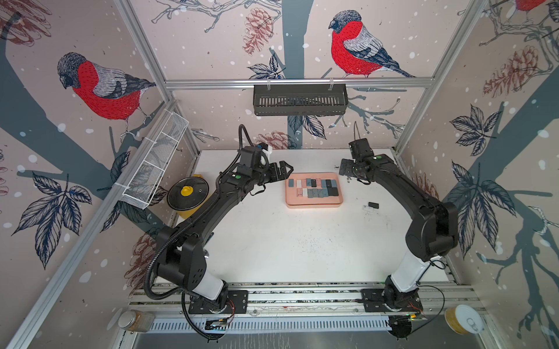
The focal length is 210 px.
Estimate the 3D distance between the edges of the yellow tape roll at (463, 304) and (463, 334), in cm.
8.4
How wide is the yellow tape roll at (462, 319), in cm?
10.1
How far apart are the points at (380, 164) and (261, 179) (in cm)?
37.2
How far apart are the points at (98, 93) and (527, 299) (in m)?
1.386
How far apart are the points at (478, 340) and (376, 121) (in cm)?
93.9
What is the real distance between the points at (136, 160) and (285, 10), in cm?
75.0
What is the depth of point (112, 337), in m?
0.692
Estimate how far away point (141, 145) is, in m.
0.764
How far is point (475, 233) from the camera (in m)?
0.742
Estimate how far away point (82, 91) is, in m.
0.601
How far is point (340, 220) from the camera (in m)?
0.948
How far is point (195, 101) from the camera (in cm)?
102.7
